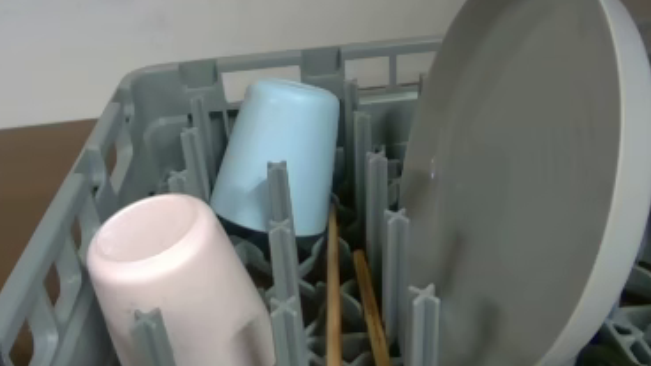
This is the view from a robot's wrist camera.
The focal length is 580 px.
- Which one's further back, the point at 296,156 or the point at 190,287?
- Comparing how far the point at 296,156 and the point at 190,287 are from the camera, the farther is the point at 296,156.
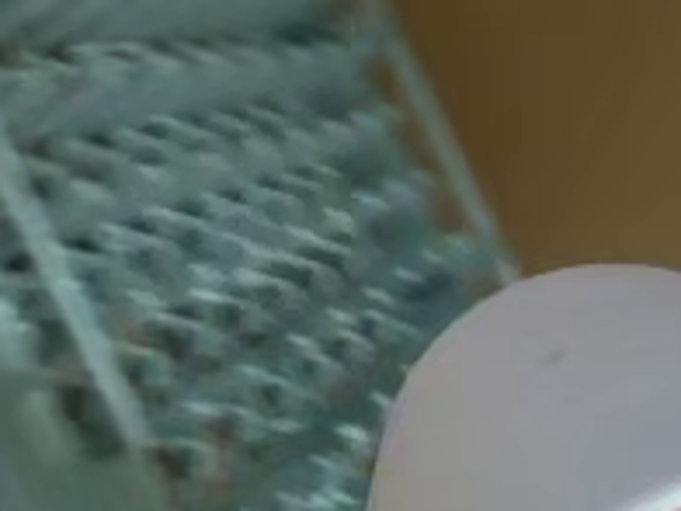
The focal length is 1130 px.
- Which one's further back, the point at 109,217 or the point at 307,248?
- Comparing how far the point at 109,217 and the point at 307,248 are from the camera, the farther is the point at 307,248.
